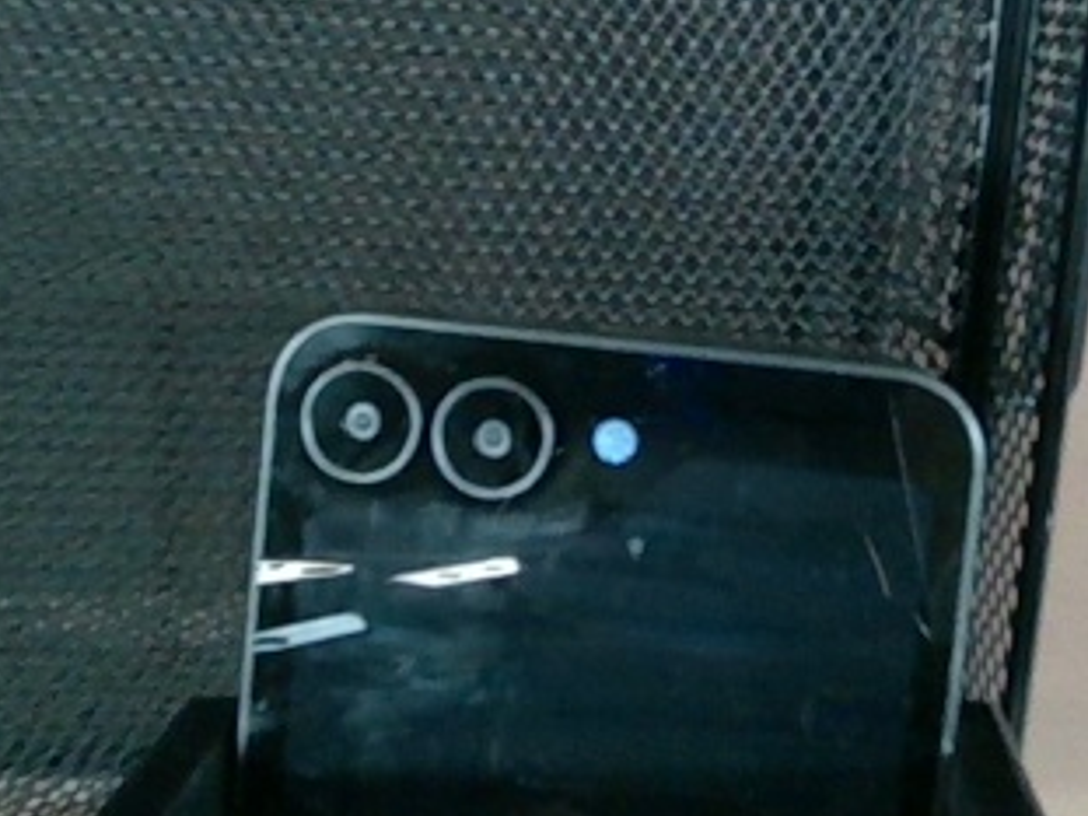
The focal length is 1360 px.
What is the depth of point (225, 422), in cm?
30.9
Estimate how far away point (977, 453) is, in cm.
14.1
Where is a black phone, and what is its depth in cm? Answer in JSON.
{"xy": [599, 684], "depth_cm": 14.0}
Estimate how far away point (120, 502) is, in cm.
31.0
